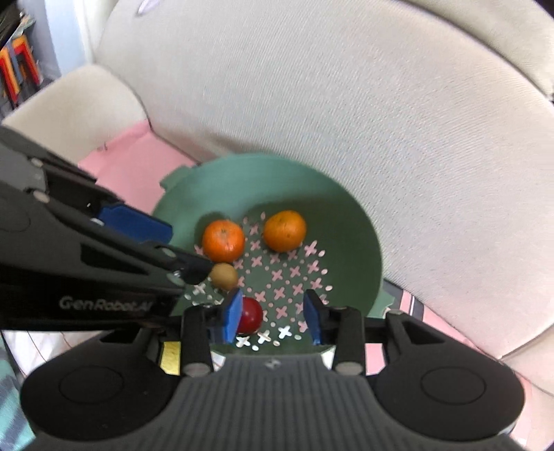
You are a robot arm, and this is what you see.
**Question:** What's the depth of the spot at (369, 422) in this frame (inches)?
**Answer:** Somewhere near 1.4 inches.

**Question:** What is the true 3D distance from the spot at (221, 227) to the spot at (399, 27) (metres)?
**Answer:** Roughly 0.274 metres.

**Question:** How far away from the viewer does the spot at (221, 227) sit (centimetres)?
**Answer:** That's 25.0 centimetres.

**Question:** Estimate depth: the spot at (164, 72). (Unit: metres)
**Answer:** About 0.311 metres.

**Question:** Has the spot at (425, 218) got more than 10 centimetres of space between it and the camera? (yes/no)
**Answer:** Yes.

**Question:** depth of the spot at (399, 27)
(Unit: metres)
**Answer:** Maybe 0.171 metres.

